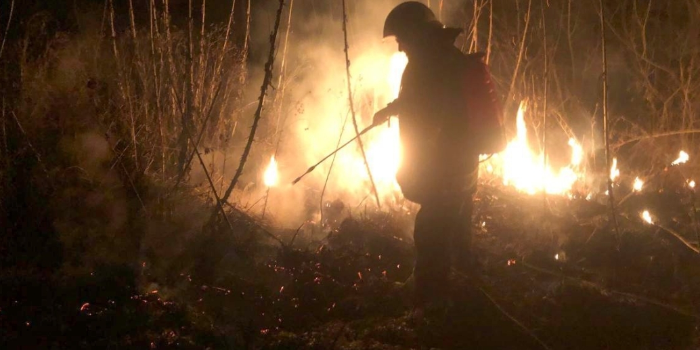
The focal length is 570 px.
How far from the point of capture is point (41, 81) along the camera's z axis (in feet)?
15.9

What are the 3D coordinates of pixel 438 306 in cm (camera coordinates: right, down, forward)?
(51, 76, 332)

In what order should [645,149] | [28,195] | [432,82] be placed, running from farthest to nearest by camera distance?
[645,149], [28,195], [432,82]

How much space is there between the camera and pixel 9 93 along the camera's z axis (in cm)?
443

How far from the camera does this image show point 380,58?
662 centimetres

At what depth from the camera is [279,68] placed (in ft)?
27.5

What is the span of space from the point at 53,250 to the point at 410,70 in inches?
106

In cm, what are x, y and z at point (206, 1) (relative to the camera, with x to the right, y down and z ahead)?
(-214, -259, 844)

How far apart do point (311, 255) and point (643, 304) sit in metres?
2.16

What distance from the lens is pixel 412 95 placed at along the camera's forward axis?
3.20 meters

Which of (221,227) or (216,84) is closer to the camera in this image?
(221,227)

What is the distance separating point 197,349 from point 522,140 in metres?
3.52

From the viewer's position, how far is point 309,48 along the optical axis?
7346 millimetres

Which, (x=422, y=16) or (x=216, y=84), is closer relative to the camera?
(x=422, y=16)

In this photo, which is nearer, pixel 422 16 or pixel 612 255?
pixel 422 16

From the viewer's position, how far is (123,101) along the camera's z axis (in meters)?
4.66

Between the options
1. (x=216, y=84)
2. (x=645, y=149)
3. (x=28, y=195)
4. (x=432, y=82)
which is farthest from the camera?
(x=645, y=149)

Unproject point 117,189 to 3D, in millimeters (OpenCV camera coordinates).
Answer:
(-1821, 111, 4406)

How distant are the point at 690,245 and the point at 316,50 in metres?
4.77

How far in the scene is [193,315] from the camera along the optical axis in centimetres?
328

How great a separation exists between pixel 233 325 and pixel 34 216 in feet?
5.97

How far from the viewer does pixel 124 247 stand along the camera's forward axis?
3.98 metres

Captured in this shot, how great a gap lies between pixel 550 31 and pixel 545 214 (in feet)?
15.3
